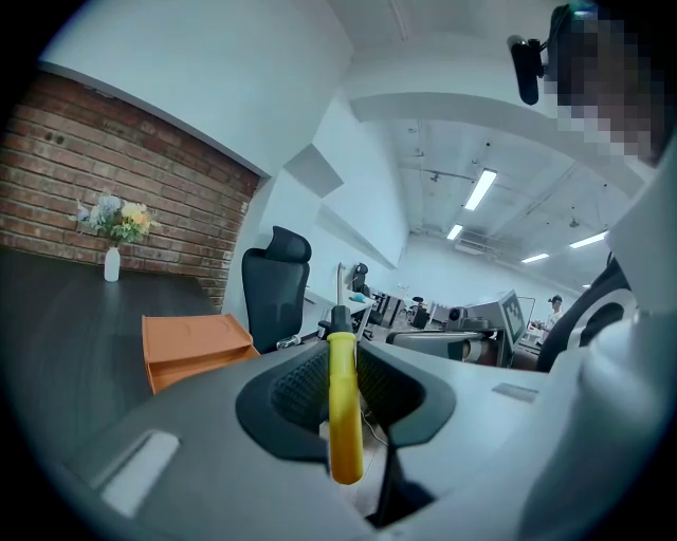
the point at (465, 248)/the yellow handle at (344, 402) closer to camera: yellow handle at (344, 402)
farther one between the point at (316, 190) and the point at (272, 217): point at (316, 190)
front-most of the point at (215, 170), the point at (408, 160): point at (215, 170)
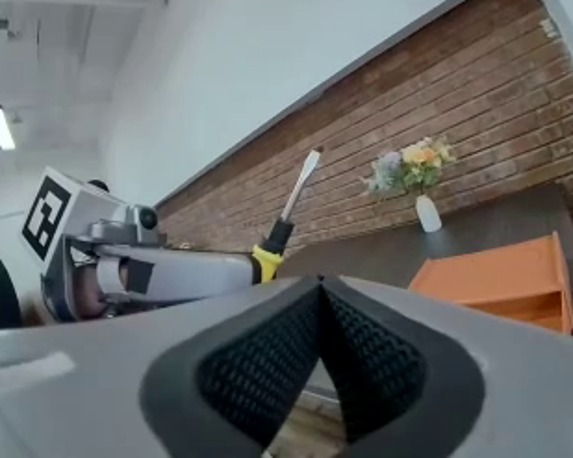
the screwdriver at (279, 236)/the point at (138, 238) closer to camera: screwdriver at (279, 236)
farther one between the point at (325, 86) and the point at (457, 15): point at (325, 86)
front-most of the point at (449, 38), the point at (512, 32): point at (512, 32)
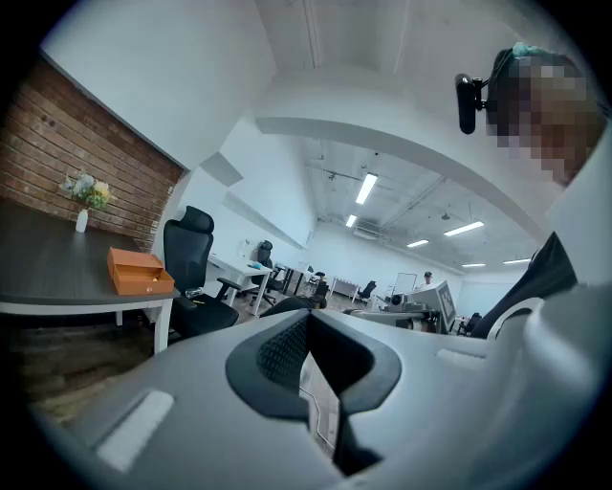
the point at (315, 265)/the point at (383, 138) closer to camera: point at (383, 138)
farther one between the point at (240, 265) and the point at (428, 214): point at (428, 214)
